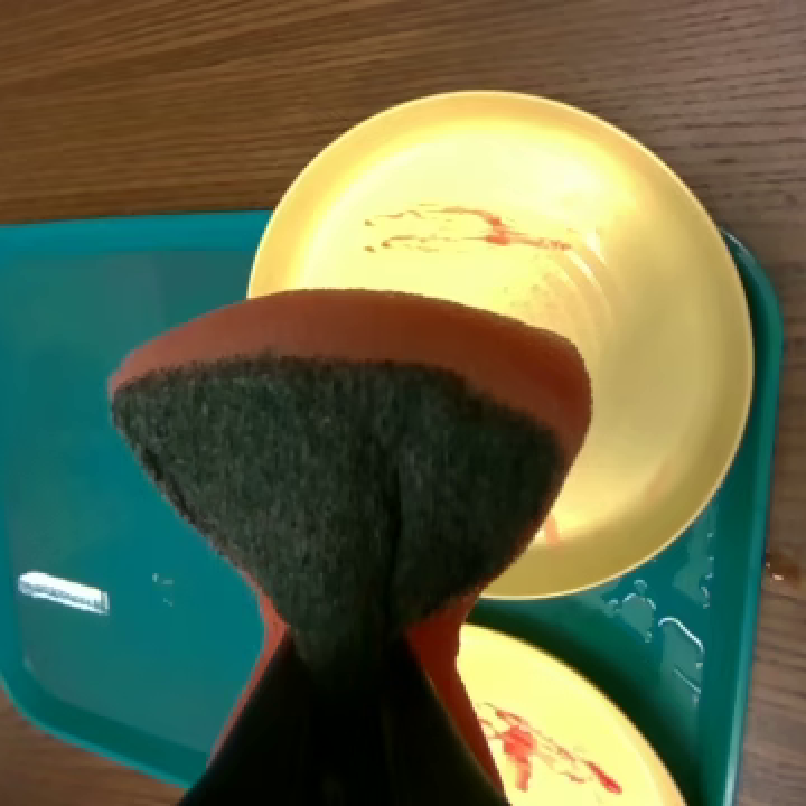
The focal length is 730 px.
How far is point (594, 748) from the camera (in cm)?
28.7
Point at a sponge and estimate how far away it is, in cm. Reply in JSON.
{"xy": [352, 424], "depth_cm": 7.7}
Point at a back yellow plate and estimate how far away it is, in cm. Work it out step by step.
Pixel: (486, 202)
Edges: (370, 118), (691, 521)
Apparent size = sqrt((691 - 370)^2 + (521 - 118)^2) = 515 px
Physical size ≈ 17.6 cm
Distance from the camera = focal length * physical size / apparent size = 730 * 17.6 / 515 = 24.9 cm
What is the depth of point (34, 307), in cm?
39.8
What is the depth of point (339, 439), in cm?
7.7
